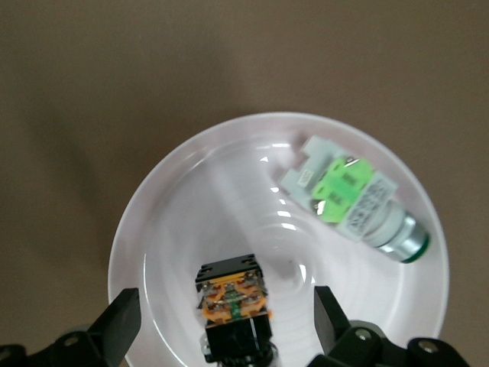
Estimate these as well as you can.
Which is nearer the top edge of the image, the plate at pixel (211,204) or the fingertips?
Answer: The plate at pixel (211,204).
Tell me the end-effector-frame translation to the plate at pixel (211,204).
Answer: 0.009 m left, 0.048 m up, 0.008 m forward.
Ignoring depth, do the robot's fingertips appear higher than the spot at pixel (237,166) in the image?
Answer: No.
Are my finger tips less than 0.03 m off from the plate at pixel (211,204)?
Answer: No.
